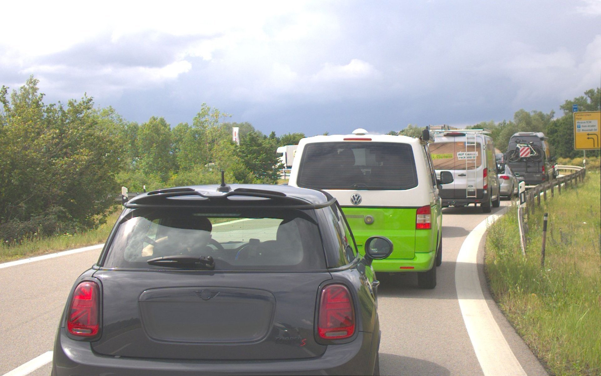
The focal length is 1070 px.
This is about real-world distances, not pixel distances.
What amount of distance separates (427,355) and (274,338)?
3852 mm

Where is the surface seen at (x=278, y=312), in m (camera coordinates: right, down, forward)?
(-0.10, 0.63, 5.29)

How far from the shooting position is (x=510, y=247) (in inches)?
736

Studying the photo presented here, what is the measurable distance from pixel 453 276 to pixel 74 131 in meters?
20.5

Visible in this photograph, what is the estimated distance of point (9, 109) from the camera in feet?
101

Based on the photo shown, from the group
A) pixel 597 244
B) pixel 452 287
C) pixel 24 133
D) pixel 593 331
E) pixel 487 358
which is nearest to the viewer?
pixel 487 358

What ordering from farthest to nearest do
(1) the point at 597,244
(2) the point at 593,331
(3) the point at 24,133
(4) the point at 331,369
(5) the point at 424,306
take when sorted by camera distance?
(3) the point at 24,133 > (1) the point at 597,244 > (5) the point at 424,306 > (2) the point at 593,331 > (4) the point at 331,369

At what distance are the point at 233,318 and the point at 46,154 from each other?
80.0 feet

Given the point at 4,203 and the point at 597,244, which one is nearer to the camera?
the point at 597,244

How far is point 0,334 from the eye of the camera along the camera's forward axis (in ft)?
32.5

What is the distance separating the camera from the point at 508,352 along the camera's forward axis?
29.5 ft

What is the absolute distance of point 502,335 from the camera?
9.89 m

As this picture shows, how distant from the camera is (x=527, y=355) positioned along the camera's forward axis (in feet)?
29.0

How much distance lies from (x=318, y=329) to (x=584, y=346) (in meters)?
4.45

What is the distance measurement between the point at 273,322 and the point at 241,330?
0.54ft

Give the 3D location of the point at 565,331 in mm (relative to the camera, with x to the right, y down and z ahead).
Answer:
(2418, 1323, 9724)

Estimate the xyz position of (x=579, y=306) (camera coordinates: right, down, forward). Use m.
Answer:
(3.04, 1.31, 11.61)

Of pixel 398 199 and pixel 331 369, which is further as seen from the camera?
pixel 398 199

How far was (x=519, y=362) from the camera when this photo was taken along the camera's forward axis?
336 inches

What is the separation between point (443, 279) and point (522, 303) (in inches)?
54.1

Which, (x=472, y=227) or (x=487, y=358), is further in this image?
(x=472, y=227)

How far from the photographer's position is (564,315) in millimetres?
10547

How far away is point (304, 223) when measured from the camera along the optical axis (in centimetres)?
531
